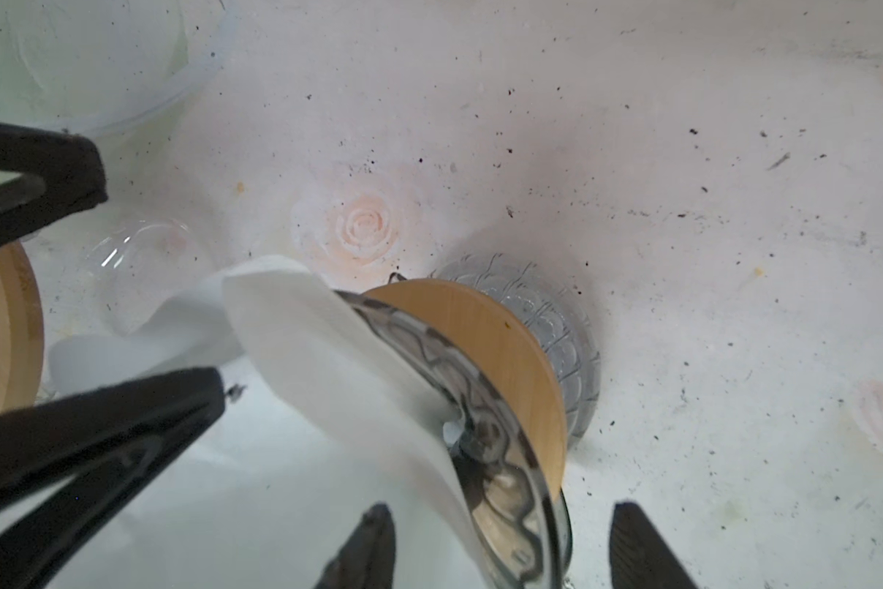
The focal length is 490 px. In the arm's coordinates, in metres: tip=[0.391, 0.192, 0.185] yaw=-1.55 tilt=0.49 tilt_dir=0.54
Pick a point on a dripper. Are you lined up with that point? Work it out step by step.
Dripper: pixel (503, 470)
Going straight down, the gripper lands at: (510, 501)
Gap right in the picture ≈ -0.002 m
Gap up in the picture ≈ 0.006 m
Picture right, in the arm's axes = (cos(yaw), sin(yaw)) = (cos(-1.55), sin(-1.55)) = (0.021, -1.000)
Picture up, in the arm's axes = (-sin(yaw), cos(yaw)) = (1.000, 0.021)
Move = gap right · picture right + gap up · picture up = -0.002 · (0.021, -1.000) + 0.006 · (1.000, 0.021) = (0.006, 0.002) m
New position = tip + move = (0.391, 0.192) + (0.006, 0.002) = (0.397, 0.194) m
Distance to move = √(0.006² + 0.002²) = 0.006 m
Lined up (within 0.02 m)? 0.006 < 0.02, so yes
